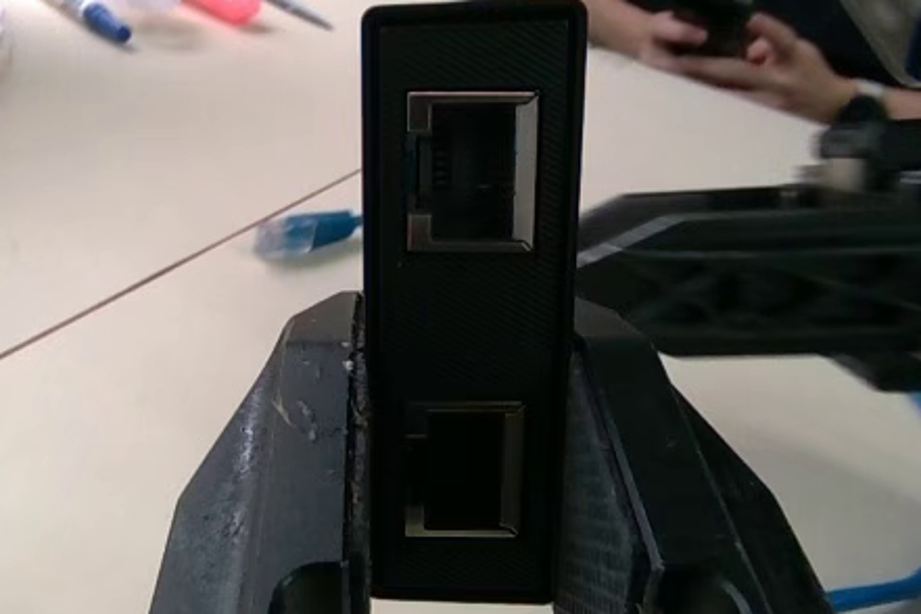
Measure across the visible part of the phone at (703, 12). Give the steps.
Physical size ≈ 6.8 cm
Opposite edges: (672, 9), (751, 18)
Apparent size = √((751 - 672)² + (18 - 9)²) = 80 px
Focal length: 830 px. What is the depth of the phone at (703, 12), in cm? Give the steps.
Depth = focal length · physical size / apparent size = 830 · 6.8 / 80 = 70.5 cm
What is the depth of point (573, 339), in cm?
8.0
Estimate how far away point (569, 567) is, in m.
0.07
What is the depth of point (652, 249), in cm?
14.8
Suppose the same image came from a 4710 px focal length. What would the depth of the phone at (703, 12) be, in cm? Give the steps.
Depth = focal length · physical size / apparent size = 4710 · 6.8 / 80 = 400.4 cm
